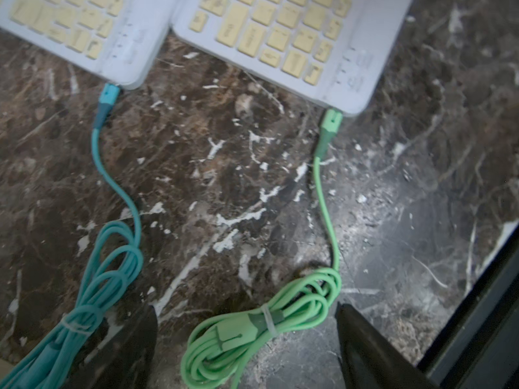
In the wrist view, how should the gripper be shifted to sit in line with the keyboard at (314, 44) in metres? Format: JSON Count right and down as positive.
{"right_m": 0.048, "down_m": -0.105}
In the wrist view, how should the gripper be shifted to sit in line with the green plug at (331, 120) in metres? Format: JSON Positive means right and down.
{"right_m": 0.057, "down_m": -0.062}
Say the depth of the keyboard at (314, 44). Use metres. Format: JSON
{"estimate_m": 0.151}
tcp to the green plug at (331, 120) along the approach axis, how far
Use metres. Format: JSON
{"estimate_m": 0.088}
